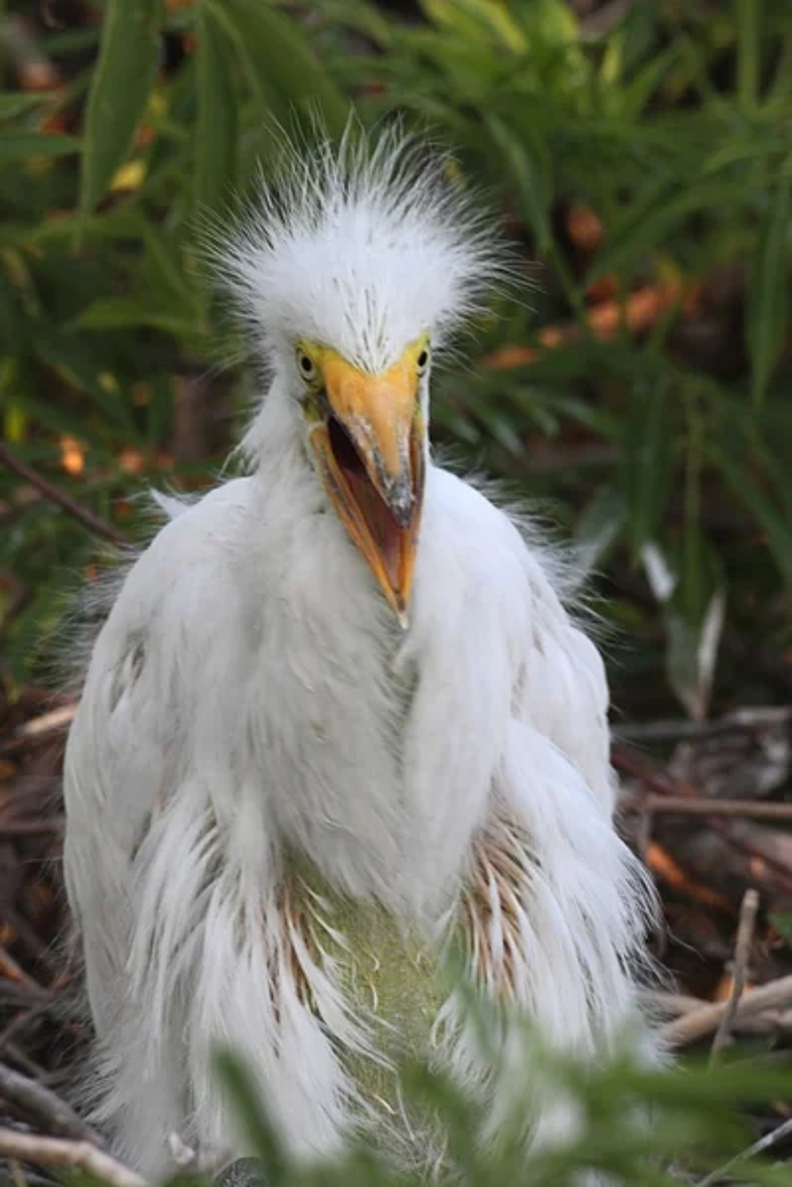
Q: How long is the green leaf at <695, 624>?
A: Around 0.09 metres
Q: Could a parallel gripper set to 0.06 metres close around the green leaf at <695, 624>? Yes or no?
A: Yes
